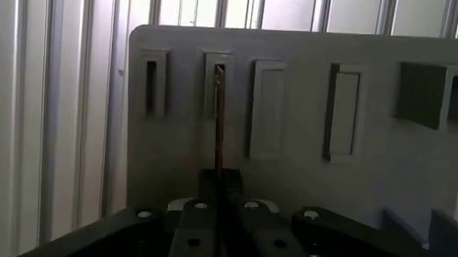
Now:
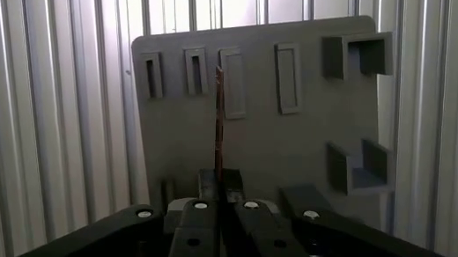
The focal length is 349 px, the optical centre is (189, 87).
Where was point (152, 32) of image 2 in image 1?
[162, 20]
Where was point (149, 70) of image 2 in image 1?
[149, 76]
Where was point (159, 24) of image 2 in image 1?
[173, 10]
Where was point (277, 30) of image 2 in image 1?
[341, 43]
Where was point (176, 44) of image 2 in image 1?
[194, 43]
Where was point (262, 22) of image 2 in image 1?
[318, 28]
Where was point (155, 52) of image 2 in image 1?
[162, 50]
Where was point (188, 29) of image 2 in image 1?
[212, 24]
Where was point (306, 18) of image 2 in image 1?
[379, 31]
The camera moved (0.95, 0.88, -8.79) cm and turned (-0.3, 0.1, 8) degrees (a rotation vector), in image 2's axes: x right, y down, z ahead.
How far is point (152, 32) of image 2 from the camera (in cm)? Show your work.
Match in image 1: (162, 20)
Lens distortion: small
Without the rotation = (162, 20) rotated by (0.3, -0.1, -8) degrees = (152, 23)
Disparity in y = 23 - 32 = -9 px, too small to triangulate
Depth by eye ≈ 29.5 cm
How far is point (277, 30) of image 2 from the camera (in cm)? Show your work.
Match in image 1: (341, 43)
Lens distortion: small
Without the rotation = (341, 43) rotated by (0.3, -0.1, -8) degrees = (333, 20)
Disparity in x = 333 - 277 = 56 px
Pixels from centre = 333 - 189 = 144 px
Depth = (focal length · move right - pixels from centre · move ahead) / disparity = (349 · 0.95 - 144 · (-8.79)) / 56 = (331.55 - (-1265.76)) / 56 = 1597.31 / 56 = 28.5 cm
